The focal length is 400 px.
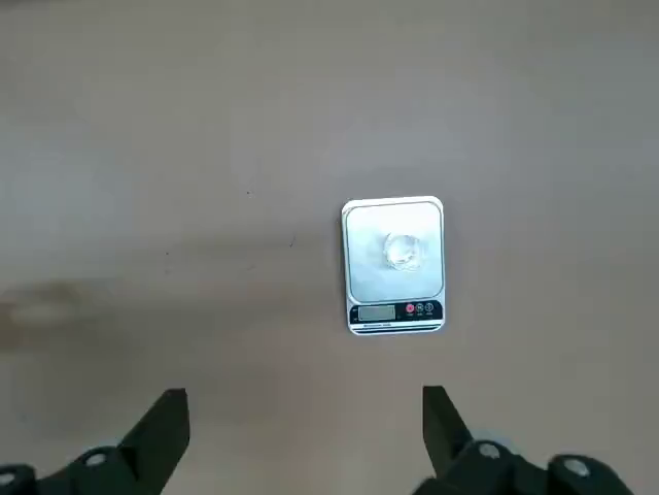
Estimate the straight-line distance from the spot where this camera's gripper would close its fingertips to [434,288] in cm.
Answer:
45.4

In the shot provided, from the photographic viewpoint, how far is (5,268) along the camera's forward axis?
0.611 metres

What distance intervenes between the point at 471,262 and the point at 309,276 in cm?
24.6

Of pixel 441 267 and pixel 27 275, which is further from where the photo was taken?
pixel 27 275

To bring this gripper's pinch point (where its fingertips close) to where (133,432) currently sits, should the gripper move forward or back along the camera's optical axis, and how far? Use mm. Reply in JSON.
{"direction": "back", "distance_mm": 43}

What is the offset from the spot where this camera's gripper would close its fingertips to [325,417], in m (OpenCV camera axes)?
(0.001, 0.214, 0.481)

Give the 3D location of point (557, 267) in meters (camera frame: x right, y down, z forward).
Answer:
(0.344, 0.028, 0.601)

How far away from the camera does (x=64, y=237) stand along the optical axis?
60.4cm

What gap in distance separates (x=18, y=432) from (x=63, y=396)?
9.8cm

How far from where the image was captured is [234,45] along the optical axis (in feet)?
1.856

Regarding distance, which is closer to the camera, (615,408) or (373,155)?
(373,155)

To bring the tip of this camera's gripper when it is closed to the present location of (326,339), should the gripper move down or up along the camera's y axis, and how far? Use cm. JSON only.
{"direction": "down", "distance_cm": 8.6}

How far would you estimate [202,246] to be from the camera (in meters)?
0.605

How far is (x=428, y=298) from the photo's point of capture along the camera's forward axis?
1.925 ft

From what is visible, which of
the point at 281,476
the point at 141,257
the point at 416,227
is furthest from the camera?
the point at 281,476

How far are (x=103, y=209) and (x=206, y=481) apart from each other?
0.466 m

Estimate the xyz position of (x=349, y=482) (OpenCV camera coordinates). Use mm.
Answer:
(31, 381, 649)

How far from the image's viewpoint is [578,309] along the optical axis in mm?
609

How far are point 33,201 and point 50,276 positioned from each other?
0.383 ft

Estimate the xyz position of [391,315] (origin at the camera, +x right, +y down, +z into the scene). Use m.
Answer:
(0.091, 0.098, 0.593)

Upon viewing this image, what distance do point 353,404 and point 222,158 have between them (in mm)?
431

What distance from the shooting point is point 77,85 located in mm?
574

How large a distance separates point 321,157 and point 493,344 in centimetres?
39.0

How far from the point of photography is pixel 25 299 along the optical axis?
0.617 m

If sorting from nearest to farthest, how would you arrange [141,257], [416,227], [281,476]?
1. [416,227]
2. [141,257]
3. [281,476]

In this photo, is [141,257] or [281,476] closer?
[141,257]

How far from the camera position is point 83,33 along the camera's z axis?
56.5 centimetres
